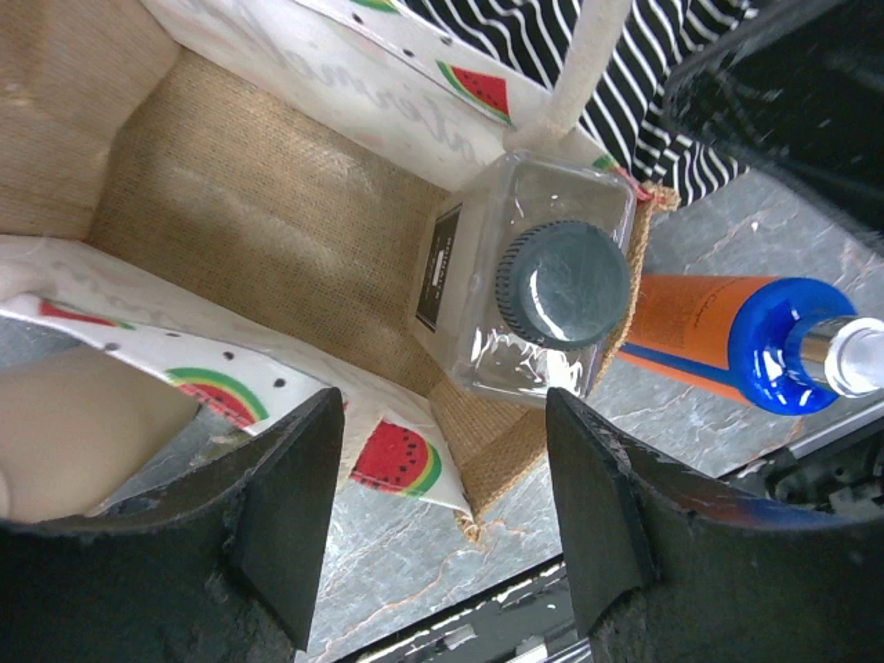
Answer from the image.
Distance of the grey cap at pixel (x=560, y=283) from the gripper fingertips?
0.045 m

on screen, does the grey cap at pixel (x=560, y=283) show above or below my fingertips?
above

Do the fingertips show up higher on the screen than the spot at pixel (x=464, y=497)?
yes

